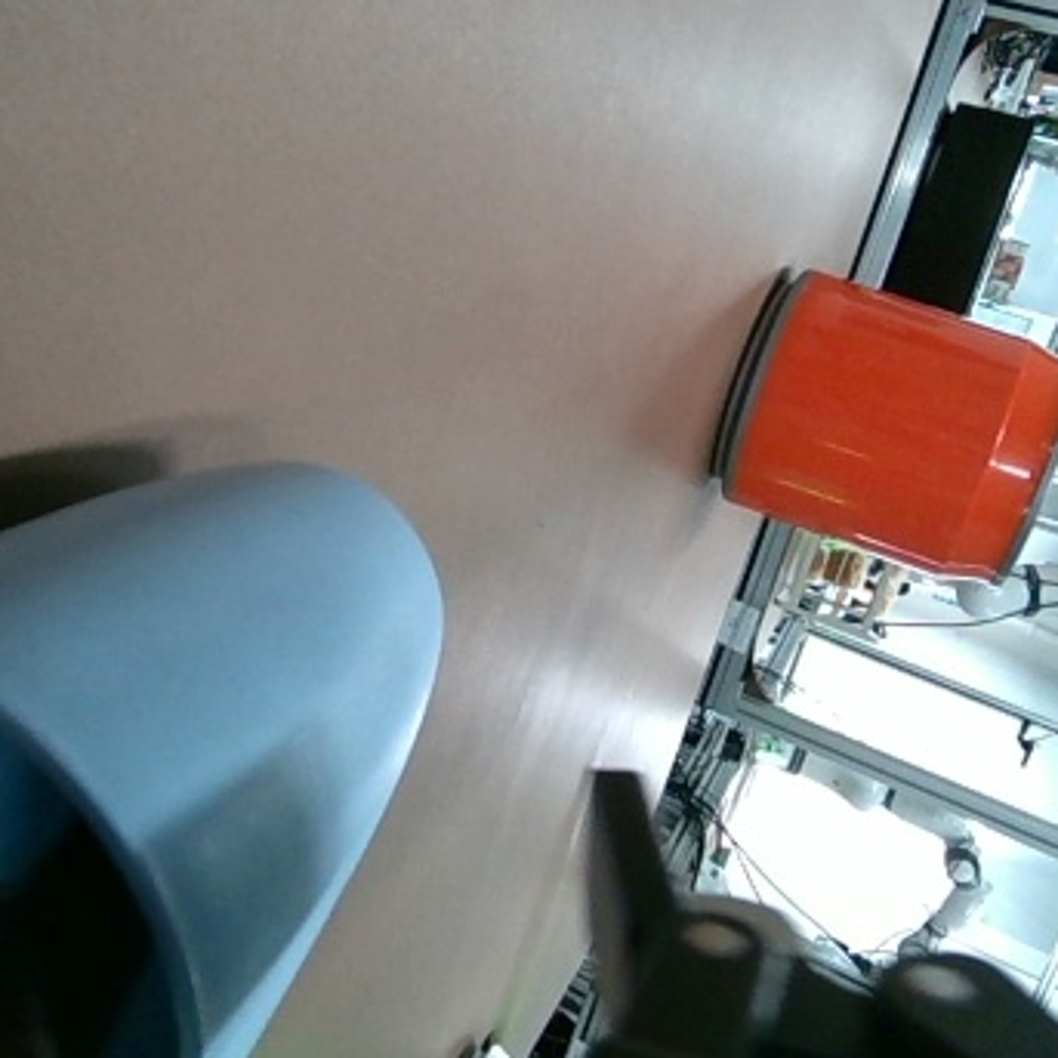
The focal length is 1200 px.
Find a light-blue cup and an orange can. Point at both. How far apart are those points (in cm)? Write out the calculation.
Light-blue cup: pixel (183, 664), depth ≈ 13.9 cm
Orange can: pixel (896, 427), depth ≈ 75.6 cm
Gap in the image plane ≈ 31.4 cm
Depth gap = 75.6 - 13.9 = 61.7 cm
Distance = sqrt(gap in the image plane^2 + depth gap^2) = sqrt(31.4^2 + 61.7^2) = 69.2 cm
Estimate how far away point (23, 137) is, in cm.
16.1
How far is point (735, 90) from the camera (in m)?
0.524
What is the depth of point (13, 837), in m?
0.188
